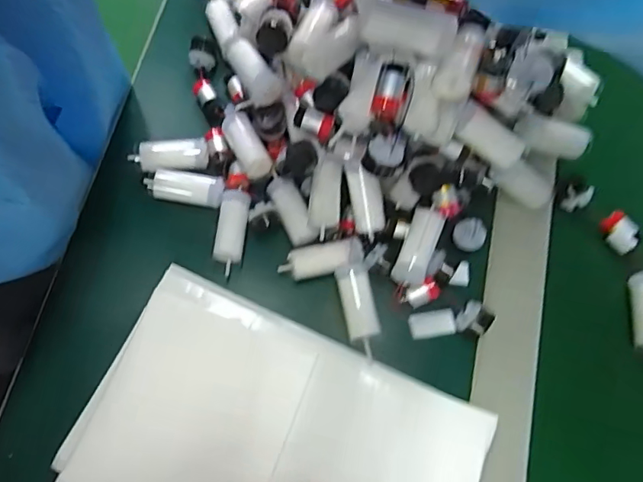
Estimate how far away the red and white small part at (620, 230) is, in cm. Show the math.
Edges: (603, 218), (634, 250)
True size ~ 3.2 cm
Apparent size = sqrt((634 - 603)**2 + (250 - 218)**2) = 45 px
Focal length ~ 500 px
Distance from the camera = focal length * true size / apparent size = 500 * 3.2 / 45 = 35.6 cm
